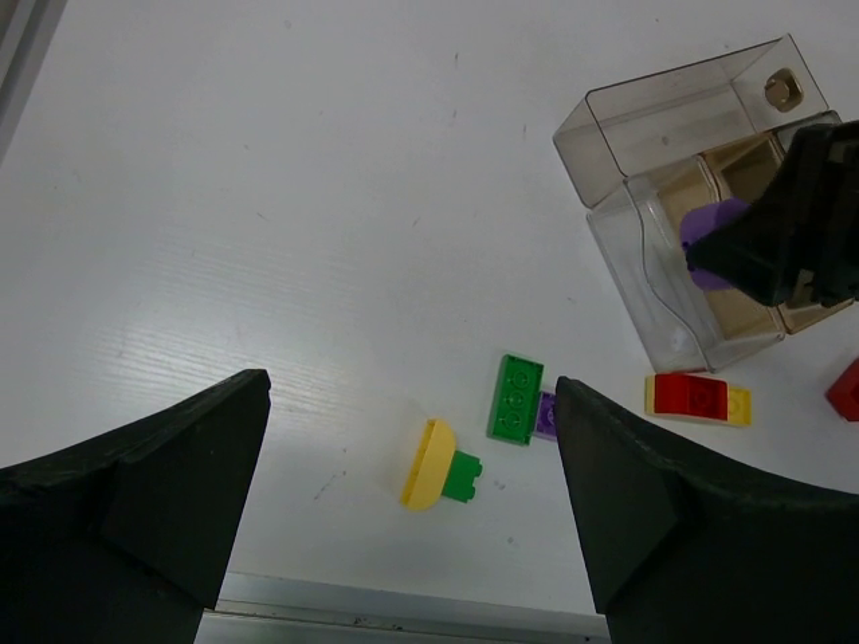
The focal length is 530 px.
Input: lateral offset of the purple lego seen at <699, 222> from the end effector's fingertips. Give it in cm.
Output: Approximately 19.4cm to the right.
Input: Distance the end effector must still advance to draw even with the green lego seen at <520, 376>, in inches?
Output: Still 5.8in.
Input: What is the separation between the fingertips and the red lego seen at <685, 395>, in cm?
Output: The fingertips are 33.2cm from the red lego seen at <685, 395>.
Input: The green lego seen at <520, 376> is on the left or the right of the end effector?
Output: Right, that's it.
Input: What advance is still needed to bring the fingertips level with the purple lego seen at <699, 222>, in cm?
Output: Looks like 21.0cm.
